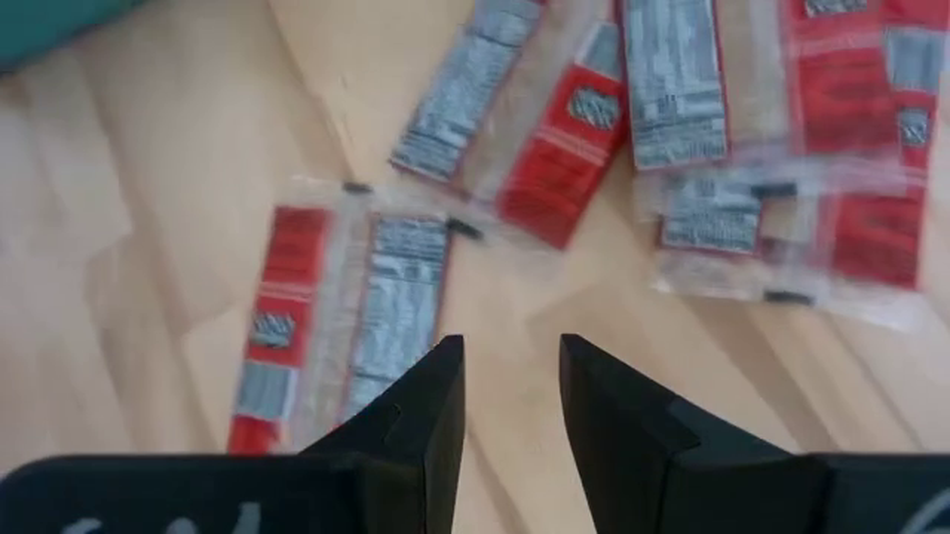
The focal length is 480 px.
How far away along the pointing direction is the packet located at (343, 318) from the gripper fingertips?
128 millimeters from the fingertips.
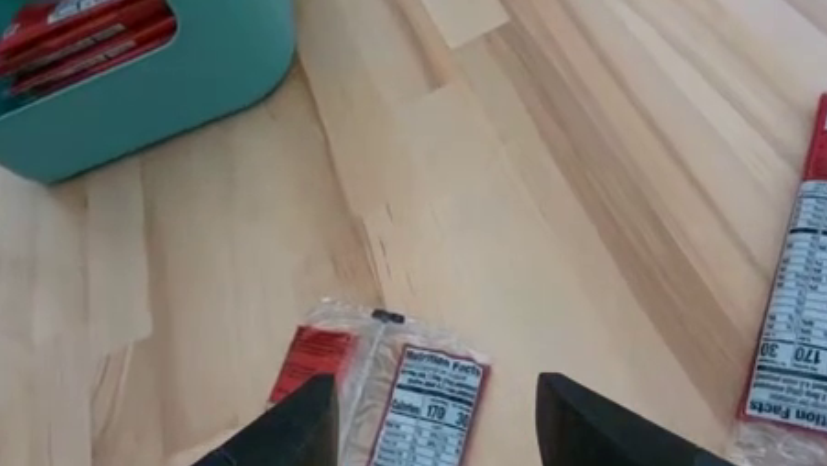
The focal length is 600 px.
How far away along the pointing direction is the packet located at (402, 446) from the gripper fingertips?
128 millimeters from the fingertips.
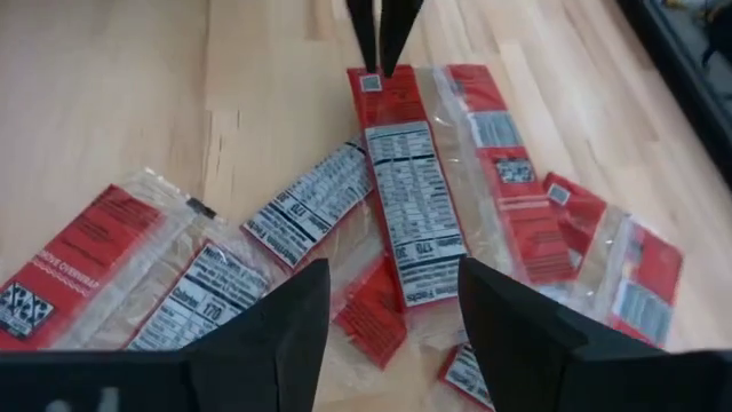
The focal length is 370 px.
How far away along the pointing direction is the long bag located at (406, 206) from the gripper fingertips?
104 millimeters from the fingertips.
